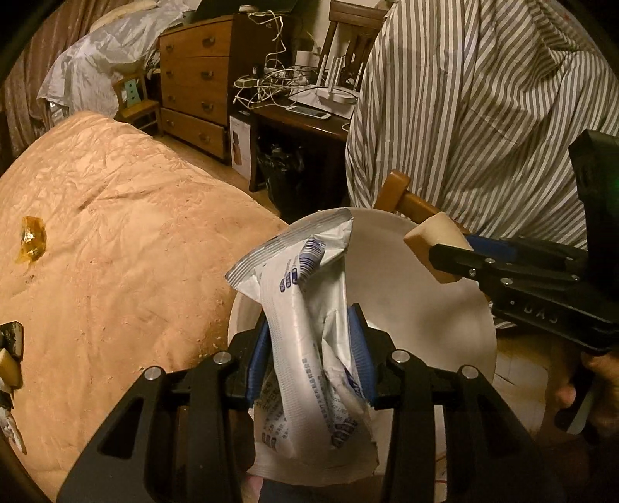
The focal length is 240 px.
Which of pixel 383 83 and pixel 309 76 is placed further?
pixel 309 76

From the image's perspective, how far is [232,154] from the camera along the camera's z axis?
1117 millimetres

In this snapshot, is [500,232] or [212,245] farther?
[500,232]

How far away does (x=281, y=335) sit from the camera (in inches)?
3.61

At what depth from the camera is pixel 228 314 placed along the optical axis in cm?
19.9

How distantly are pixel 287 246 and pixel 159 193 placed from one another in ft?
0.78

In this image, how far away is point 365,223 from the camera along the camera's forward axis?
0.874ft

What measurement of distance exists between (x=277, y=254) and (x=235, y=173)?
1.19 metres

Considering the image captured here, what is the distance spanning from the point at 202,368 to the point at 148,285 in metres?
0.17

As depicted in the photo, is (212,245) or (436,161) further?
(436,161)

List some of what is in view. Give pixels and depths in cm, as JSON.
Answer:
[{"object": "hanging shirt", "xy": [484, 96], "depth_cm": 36.2}, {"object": "bedspread", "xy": [116, 240], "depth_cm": 20.4}, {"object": "wrapper", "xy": [305, 333], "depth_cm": 8.8}]

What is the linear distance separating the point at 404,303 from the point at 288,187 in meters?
0.61

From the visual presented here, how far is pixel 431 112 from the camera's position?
43.8 cm

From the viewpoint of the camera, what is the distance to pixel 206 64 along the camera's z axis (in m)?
0.78

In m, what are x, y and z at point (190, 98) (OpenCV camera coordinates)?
(-0.685, -0.887, 0.994)

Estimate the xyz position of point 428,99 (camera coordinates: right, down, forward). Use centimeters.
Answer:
(28.1, -37.3, 42.7)

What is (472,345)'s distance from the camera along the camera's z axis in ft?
0.64

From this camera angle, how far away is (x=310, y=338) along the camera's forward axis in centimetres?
8.8
